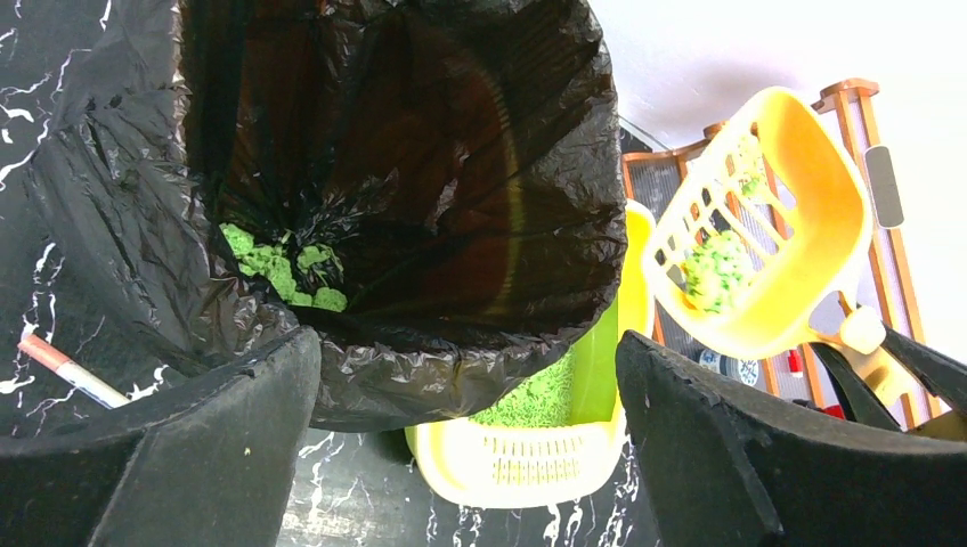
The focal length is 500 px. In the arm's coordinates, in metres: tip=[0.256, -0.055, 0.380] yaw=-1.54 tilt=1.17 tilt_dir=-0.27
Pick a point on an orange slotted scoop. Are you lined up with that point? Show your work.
Orange slotted scoop: at (807, 264)
Going straight down, the gripper lands at: (377, 346)
Offset right in the picture ≈ 0.192 m
Offset up in the picture ≈ 0.044 m
Picture right, in the arm's axes = (cos(yaw), sin(yaw)) = (cos(-1.54), sin(-1.54)) = (0.031, -1.000)
Picture up, in the arm's axes = (-sin(yaw), cos(yaw)) = (1.000, 0.031)
Move = offset right · picture right + offset up · picture up = 0.192 · (0.031, -1.000) + 0.044 · (1.000, 0.031) = (0.050, -0.191) m
Goal = tip + move = (0.256, -0.055) + (0.050, -0.191) = (0.306, -0.246) m
Distance to move = √(0.050² + (-0.191)²) = 0.197 m
Lined up (within 0.02 m)? 0.197 ≥ 0.02, so no
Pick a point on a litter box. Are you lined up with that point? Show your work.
Litter box: at (492, 467)
Going straight down, the gripper lands at: (377, 346)
Offset right in the picture ≈ 0.221 m
Offset up in the picture ≈ -0.099 m
Picture right, in the arm's axes = (cos(yaw), sin(yaw)) = (cos(-1.54), sin(-1.54)) = (0.031, -1.000)
Picture up, in the arm's axes = (-sin(yaw), cos(yaw)) = (1.000, 0.031)
Move = offset right · picture right + offset up · picture up = 0.221 · (0.031, -1.000) + (-0.099) · (1.000, 0.031) = (-0.092, -0.224) m
Goal = tip + move = (0.256, -0.055) + (-0.092, -0.224) = (0.164, -0.279) m
Distance to move = √((-0.092)² + (-0.224)²) = 0.242 m
Lined up (within 0.02 m)? 0.242 ≥ 0.02, so no
